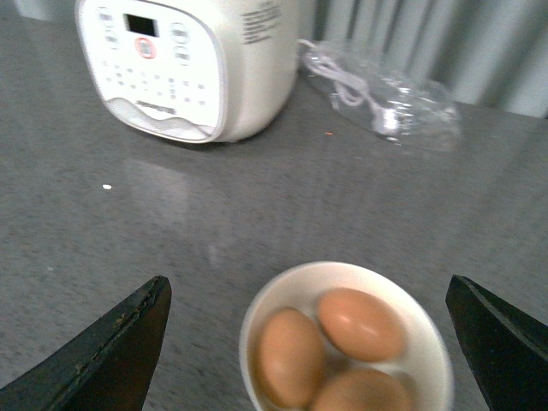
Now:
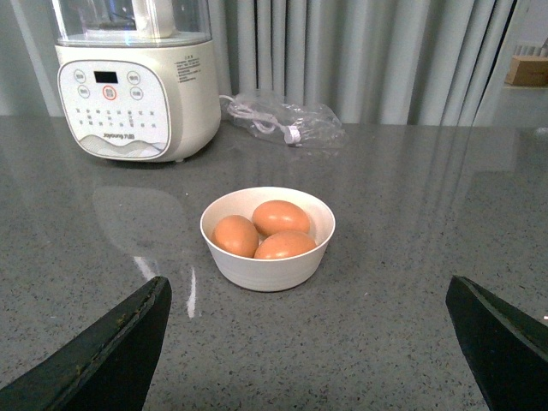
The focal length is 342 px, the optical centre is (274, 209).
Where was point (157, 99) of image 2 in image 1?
[210, 69]
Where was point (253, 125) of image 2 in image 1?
[336, 93]
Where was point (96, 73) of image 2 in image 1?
[129, 17]
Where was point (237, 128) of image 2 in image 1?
[313, 89]
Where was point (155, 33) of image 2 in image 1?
out of view
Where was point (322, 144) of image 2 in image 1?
[424, 141]
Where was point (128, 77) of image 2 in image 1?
[172, 31]
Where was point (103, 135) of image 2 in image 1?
[135, 102]
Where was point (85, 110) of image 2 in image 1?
[113, 65]
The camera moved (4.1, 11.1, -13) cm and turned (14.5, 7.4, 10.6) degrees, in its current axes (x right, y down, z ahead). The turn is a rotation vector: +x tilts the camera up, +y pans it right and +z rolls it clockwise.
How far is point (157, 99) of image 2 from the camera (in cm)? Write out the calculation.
In image 1: (210, 69)
Lens distortion: small
With the camera's turn undone = (210, 69) rotated by (-14.5, -7.4, -10.6) degrees = (152, 176)
Parallax in y = 176 − 99 = 77 px
Pixels from centre = 176 − 209 = -33 px
Depth = (focal length × move down − pixels from centre × move ahead) ÷ parallax = (342 × 11.1 − (-33) × (-13)) ÷ 77 = (3796.2 − 429) ÷ 77 = 3367.2 ÷ 77 = 43.7 cm
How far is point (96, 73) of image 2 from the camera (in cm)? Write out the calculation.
In image 1: (129, 17)
Lens distortion: small
With the camera's turn undone = (129, 17) rotated by (-14.5, -7.4, -10.6) degrees = (65, 141)
Parallax in y = 141 − 73 = 68 px
Pixels from centre = 141 − 209 = -68 px
Depth = (focal length × move down − pixels from centre × move ahead) ÷ parallax = (342 × 11.1 − (-68) × (-13)) ÷ 68 = (3796.2 − 884) ÷ 68 = 2912.2 ÷ 68 = 42.8 cm
